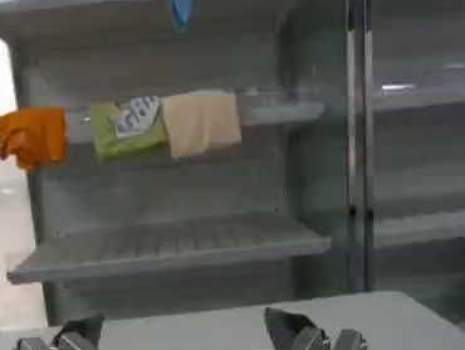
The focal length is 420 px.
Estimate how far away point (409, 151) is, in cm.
144.4
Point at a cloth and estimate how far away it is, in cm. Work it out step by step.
Position in the image: (200, 112)
Opposite edges: (166, 128), (238, 116)
Size in the image = sqrt((238 - 166)^2 + (128 - 116)^2) = 73 px
Real size ≈ 19.0 cm
Depth = focal length * real size / size in the image = 420 * 19.0 / 73 = 109.3 cm
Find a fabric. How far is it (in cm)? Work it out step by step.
Position in the image: (127, 121)
Opposite edges: (93, 133), (161, 120)
Size in the image = sqrt((161 - 93)^2 + (133 - 120)^2) = 69 px
Real size ≈ 17.9 cm
Depth = focal length * real size / size in the image = 420 * 17.9 / 69 = 109.0 cm
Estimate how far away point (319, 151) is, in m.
1.199
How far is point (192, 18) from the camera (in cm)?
131.2
